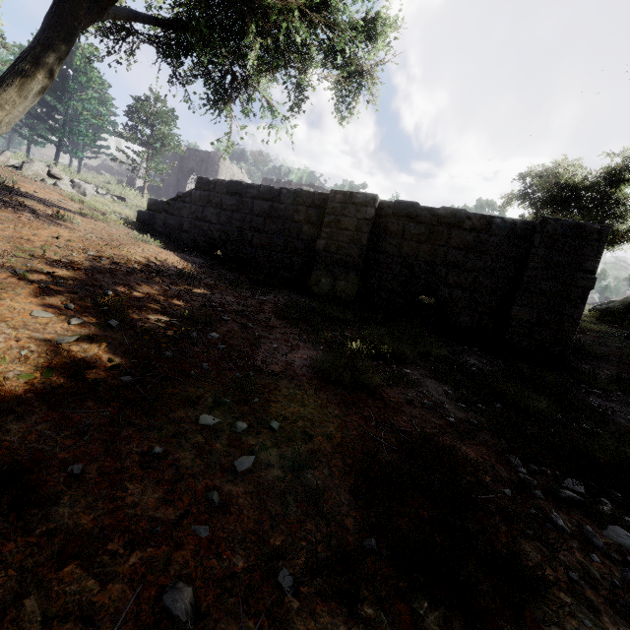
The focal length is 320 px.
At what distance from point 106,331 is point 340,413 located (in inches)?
90.2

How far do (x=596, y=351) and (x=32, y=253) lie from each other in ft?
36.5

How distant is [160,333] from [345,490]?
8.12 feet

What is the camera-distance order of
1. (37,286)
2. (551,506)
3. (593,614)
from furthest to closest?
(37,286) > (551,506) > (593,614)

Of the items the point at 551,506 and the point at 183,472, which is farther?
the point at 551,506

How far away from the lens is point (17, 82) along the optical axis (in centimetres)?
400

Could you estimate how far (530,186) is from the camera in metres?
21.4

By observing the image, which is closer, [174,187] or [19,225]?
[19,225]

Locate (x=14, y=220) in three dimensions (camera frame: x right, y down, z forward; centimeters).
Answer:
(-486, -152, 509)

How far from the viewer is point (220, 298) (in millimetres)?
5688

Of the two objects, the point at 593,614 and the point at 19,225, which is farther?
the point at 19,225

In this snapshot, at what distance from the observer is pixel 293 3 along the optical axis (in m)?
4.80

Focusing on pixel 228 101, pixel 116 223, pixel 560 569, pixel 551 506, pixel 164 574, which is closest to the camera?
pixel 164 574

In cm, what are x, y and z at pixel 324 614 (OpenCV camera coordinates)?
(4, 123, 130)

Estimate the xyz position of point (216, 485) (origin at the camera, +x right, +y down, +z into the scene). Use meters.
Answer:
(-0.54, 0.94, 1.73)

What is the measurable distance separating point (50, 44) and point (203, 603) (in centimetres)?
627

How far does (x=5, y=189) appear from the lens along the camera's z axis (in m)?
6.77

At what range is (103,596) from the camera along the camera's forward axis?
113cm

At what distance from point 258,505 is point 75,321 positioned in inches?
90.4

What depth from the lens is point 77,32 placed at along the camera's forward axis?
14.2 feet

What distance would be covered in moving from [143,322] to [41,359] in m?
1.25

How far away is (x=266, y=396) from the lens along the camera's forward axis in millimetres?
2857

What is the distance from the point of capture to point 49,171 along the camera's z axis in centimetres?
1260
